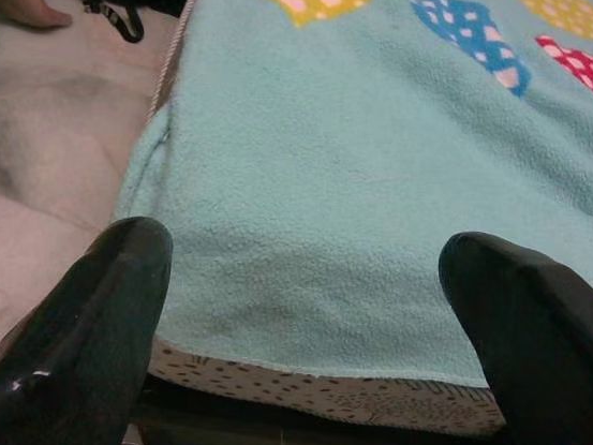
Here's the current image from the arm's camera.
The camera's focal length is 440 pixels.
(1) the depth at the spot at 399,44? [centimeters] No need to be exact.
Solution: 32
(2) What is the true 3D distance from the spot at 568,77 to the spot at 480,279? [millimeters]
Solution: 358
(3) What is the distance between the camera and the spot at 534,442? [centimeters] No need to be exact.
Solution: 7
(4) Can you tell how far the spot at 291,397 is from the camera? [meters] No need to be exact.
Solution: 0.33
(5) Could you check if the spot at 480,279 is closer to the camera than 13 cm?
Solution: Yes
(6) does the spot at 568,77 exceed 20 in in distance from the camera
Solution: No
